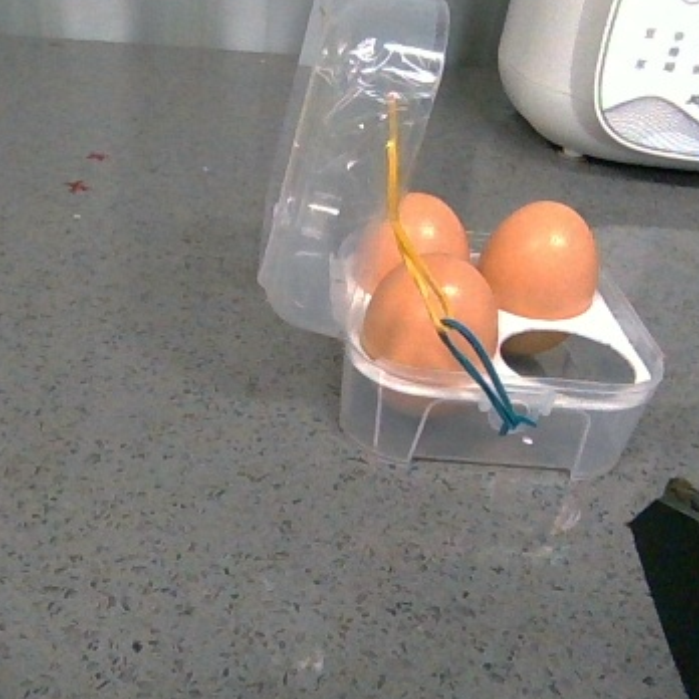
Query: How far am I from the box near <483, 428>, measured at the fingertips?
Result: 15.7 cm
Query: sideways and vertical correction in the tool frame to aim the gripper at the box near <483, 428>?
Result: right: 6.6 cm, then down: 7.6 cm
